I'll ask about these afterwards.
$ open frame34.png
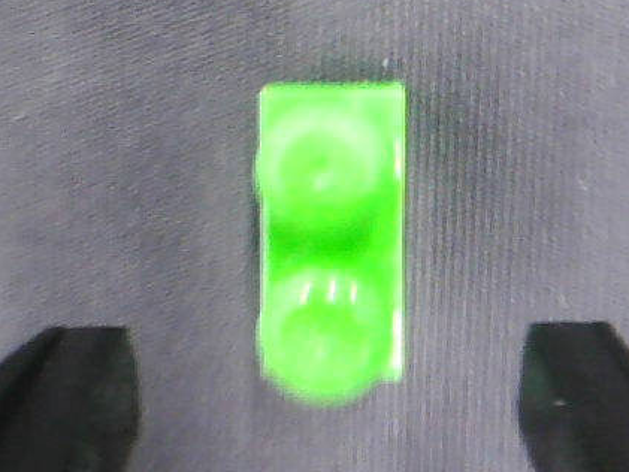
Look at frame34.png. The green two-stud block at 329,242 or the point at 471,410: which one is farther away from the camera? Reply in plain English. The point at 471,410 is more distant.
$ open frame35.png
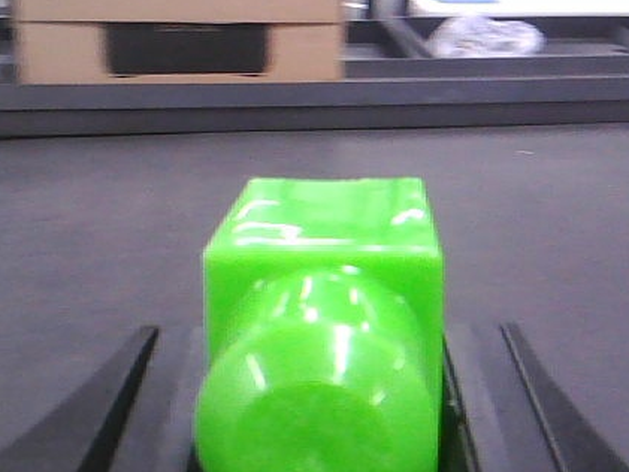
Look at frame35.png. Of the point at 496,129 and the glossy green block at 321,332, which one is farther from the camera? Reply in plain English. The point at 496,129 is the more distant one.
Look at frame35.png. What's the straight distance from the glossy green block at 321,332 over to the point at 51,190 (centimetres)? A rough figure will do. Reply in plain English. Approximately 85 centimetres.
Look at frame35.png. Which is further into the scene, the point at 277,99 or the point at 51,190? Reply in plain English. That would be the point at 277,99.
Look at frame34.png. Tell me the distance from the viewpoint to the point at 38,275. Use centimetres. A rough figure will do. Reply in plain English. 20 centimetres, roughly.
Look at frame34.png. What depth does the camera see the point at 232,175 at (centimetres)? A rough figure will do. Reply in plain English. 18 centimetres or so.
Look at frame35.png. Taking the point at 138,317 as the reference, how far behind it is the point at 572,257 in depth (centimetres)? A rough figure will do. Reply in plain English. The gap is 11 centimetres.
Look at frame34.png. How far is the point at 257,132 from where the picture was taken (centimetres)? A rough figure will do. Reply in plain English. Around 18 centimetres.
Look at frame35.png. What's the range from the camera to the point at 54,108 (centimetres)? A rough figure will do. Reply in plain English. The point at 54,108 sits about 99 centimetres away.
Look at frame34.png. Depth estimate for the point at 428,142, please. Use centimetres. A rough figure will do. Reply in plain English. 17 centimetres from the camera.
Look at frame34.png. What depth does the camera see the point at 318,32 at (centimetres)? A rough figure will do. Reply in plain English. It's roughly 17 centimetres from the lens.
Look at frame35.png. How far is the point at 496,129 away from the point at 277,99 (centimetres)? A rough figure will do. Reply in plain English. Approximately 34 centimetres.
